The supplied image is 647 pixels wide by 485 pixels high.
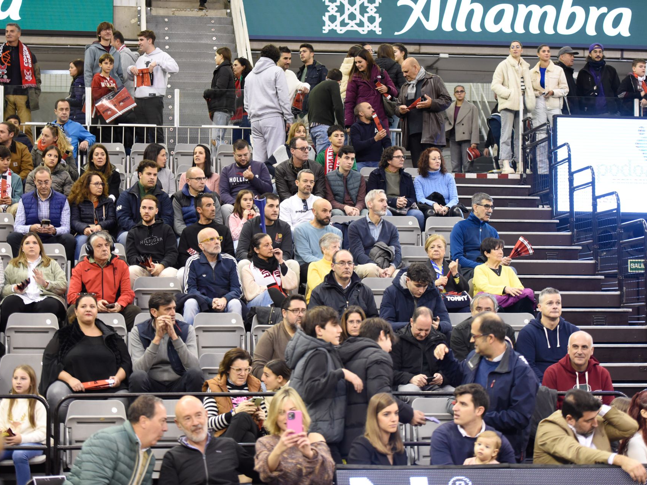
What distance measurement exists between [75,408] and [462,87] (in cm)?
1474

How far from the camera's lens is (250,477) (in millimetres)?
12279

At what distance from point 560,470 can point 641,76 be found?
18.4 metres

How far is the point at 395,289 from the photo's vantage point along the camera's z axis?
53.2ft

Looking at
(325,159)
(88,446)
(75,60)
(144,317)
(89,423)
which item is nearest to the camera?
(88,446)

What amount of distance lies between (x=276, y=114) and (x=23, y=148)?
3861mm

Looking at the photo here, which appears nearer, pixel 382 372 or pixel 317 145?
pixel 382 372

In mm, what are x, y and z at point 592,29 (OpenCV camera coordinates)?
(5049, -4002, 34882)

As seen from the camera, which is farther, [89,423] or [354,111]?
[354,111]

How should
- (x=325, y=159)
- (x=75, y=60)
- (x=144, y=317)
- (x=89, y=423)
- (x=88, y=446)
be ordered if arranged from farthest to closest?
(x=75, y=60) → (x=325, y=159) → (x=144, y=317) → (x=89, y=423) → (x=88, y=446)

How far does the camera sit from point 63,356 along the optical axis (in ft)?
47.7

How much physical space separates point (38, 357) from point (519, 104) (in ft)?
40.1

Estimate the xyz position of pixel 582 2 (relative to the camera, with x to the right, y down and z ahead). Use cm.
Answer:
(486, -451, 3488)

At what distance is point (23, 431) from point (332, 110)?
12206 mm

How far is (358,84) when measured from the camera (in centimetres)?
2474

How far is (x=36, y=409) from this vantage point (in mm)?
13545

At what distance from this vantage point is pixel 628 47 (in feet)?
115

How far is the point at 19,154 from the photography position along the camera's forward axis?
72.6 feet

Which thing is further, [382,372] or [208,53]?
[208,53]

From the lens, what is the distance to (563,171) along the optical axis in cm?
2398

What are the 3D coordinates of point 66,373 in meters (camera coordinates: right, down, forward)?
(-1.99, 1.01, 14.35)

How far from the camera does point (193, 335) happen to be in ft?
50.4

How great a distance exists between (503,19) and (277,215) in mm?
16591
